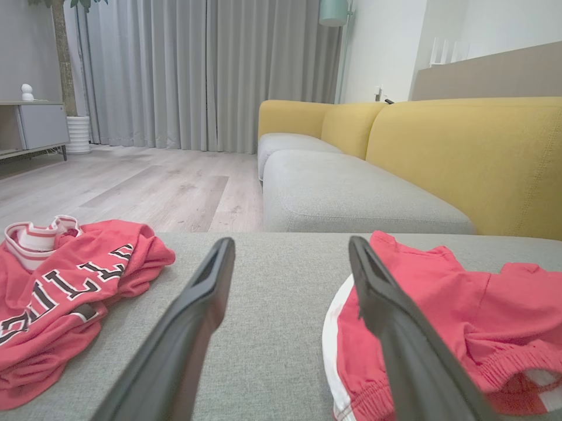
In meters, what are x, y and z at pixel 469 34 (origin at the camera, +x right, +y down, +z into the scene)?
(1.153, -1.079, 1.710)

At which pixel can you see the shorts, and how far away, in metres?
(500, 316), 0.222 metres

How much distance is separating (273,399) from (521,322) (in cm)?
20.4

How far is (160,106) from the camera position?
3538 millimetres

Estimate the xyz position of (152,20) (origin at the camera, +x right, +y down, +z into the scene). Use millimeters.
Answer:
(-1432, -2120, 3247)

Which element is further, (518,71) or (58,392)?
(518,71)

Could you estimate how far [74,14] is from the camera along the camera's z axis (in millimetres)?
3115

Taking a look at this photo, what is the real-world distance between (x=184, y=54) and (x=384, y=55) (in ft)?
7.585

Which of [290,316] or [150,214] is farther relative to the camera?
[150,214]

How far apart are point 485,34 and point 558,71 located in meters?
0.888

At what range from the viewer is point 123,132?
3576mm

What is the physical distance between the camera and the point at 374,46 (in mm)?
2453

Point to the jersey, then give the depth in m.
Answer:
(33, 304), 0.244 m

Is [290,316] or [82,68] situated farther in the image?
[82,68]

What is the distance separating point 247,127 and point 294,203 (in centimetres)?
315.3

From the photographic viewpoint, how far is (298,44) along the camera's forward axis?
346.6 cm

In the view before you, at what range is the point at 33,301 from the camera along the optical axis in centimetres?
24.6

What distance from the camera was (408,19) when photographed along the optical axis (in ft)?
6.261

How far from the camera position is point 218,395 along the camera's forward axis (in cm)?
19.9
